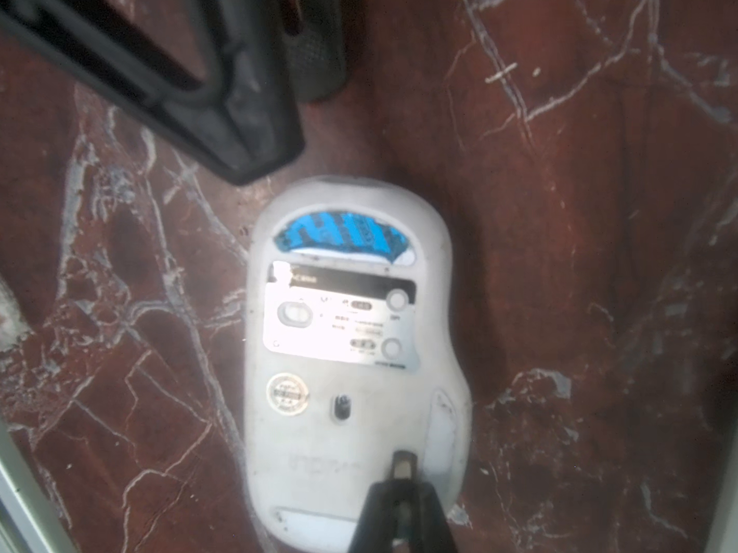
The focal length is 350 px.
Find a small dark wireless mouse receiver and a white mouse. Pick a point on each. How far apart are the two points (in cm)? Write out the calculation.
Small dark wireless mouse receiver: pixel (404, 464), depth ≈ 9.4 cm
White mouse: pixel (346, 371), depth ≈ 9.2 cm
Offset in the image plane ≈ 2.8 cm
Depth offset = 9.4 - 9.2 = 0.2 cm
Distance = sqrt(offset in the image plane^2 + depth offset^2) = sqrt(2.8^2 + 0.2^2) = 2.8 cm
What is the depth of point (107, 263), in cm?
12.5
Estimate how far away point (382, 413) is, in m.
0.093
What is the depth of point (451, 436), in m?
0.093
